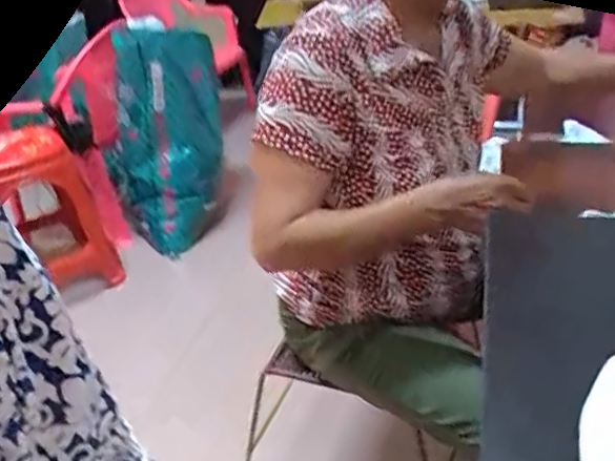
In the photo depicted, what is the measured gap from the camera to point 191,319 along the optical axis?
2.023m

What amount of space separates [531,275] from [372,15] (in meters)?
0.398

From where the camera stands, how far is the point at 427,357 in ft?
2.654

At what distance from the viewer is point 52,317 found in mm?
264

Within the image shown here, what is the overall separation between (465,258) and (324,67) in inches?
12.00

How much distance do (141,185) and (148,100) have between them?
23.2 centimetres

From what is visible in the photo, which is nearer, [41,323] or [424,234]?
[41,323]

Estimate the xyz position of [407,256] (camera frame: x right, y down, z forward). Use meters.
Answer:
(0.129, 0.034, 0.806)

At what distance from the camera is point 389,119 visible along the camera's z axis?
742mm

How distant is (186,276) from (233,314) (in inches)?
9.02

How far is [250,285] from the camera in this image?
1.870m

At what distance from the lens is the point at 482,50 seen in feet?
2.782

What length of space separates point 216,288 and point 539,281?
4.273 feet

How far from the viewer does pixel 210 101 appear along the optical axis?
5.764 ft

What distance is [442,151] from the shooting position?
809mm

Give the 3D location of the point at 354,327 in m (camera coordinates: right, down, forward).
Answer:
(0.064, 0.130, 0.836)

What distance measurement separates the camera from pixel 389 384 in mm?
818

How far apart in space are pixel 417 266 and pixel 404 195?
10.5 cm

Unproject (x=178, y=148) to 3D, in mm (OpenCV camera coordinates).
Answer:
(-378, -240, 1817)

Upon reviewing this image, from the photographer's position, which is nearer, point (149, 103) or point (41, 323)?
point (41, 323)

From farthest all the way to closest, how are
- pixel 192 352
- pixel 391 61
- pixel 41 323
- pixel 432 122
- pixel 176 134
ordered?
pixel 192 352
pixel 176 134
pixel 432 122
pixel 391 61
pixel 41 323

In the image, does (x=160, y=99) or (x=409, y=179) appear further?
(x=160, y=99)

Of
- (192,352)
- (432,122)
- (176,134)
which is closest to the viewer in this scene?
(432,122)
